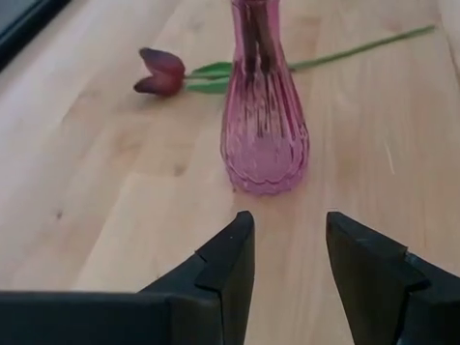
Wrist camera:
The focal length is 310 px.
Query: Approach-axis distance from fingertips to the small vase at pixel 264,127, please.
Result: 10.6 cm
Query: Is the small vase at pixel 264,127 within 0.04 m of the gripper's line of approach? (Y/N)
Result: Y
